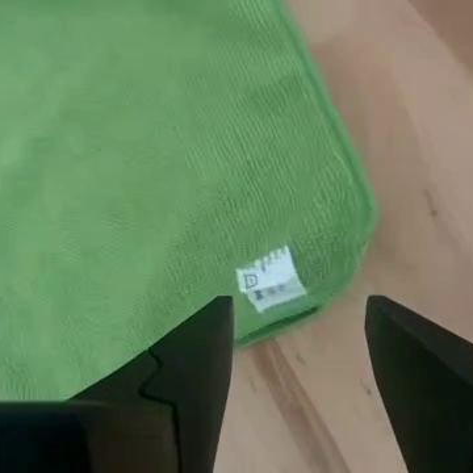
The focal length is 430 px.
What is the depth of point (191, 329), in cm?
8.3
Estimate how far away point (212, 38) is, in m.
0.19
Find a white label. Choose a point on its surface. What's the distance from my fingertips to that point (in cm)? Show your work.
Where the fingertips would meet: at (307, 312), depth ≈ 10.9 cm
White label: at (272, 279), depth ≈ 17.5 cm
Forward = object depth − fingertip depth = 17.5 − 10.9 = 6.6 cm
Right of the fingertips ≈ -0.8 cm
Down from the fingertips ≈ -0.2 cm
Straight-line distance = √(forward² + right² + down²) = √(6.6² + (-0.8)² + (-0.2)²) = 6.7 cm
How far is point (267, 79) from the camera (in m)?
0.18
